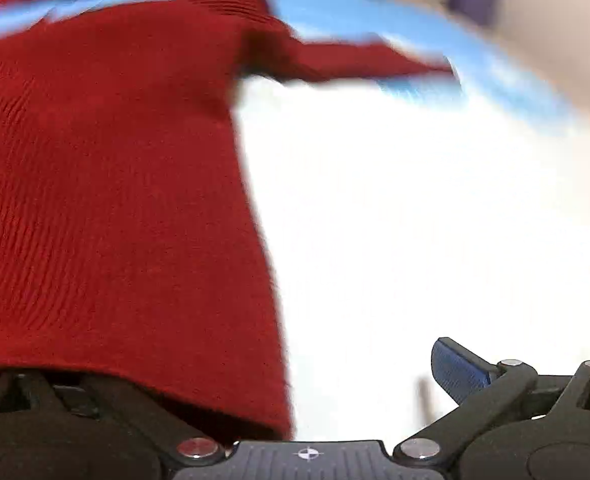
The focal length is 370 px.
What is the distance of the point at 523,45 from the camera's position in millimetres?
1153

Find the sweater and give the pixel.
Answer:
(86, 188)

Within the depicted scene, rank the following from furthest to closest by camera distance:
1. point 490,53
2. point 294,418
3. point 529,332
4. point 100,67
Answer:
point 490,53, point 100,67, point 529,332, point 294,418

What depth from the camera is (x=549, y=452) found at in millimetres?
48

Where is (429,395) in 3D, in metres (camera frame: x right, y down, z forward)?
(0.069, 0.080, 0.178)

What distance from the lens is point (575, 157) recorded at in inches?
19.77

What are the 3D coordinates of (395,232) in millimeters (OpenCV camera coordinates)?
(72, -6, 270)

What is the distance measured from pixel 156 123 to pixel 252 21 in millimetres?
221

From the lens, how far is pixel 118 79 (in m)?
0.257

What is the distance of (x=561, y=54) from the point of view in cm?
101.8

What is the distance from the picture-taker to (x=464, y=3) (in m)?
1.211

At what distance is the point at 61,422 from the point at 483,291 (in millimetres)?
257

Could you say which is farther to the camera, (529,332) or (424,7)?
(424,7)

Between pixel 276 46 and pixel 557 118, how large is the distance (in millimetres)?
622

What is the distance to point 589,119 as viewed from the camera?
0.766 metres

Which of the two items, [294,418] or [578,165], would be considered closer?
[294,418]

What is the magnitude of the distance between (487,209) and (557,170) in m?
0.235

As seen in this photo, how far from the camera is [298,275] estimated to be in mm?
224
